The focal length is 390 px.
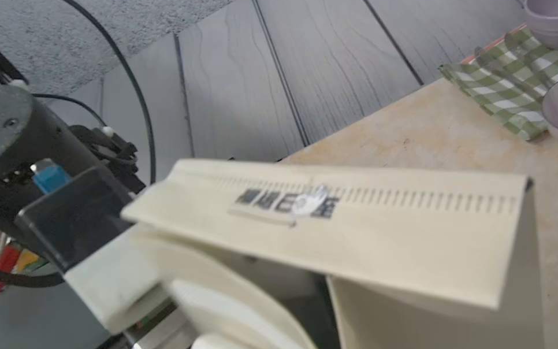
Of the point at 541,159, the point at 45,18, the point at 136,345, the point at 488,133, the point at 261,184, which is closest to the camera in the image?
the point at 261,184

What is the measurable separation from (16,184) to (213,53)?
0.462 m

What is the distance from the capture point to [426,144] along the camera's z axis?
50.4cm

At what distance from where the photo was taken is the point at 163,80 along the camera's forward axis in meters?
0.662

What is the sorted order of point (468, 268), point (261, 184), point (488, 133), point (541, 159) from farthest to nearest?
point (488, 133) → point (541, 159) → point (261, 184) → point (468, 268)

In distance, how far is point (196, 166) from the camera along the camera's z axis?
0.138 meters

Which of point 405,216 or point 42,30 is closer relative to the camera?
point 405,216

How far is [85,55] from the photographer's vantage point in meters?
0.646

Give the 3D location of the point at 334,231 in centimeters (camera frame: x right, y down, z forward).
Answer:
(1.2, 1.2, 8.3)

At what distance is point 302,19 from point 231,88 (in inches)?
5.98

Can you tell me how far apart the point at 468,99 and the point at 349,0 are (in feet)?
0.755

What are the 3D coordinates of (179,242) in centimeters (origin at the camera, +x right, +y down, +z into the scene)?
(-2.7, 1.9, 12.3)

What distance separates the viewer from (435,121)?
0.527 meters

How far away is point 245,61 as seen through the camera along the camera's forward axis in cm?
64.9

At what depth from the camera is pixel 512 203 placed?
65 millimetres

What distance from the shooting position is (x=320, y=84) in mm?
668

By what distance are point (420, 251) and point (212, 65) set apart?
0.617 metres

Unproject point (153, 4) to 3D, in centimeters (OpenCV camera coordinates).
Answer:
(-15.9, -21.3, 61.0)

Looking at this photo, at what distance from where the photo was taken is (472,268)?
6.0 centimetres

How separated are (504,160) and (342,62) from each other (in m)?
0.321

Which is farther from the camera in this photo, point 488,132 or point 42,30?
point 42,30

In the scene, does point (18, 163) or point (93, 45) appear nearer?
point (18, 163)
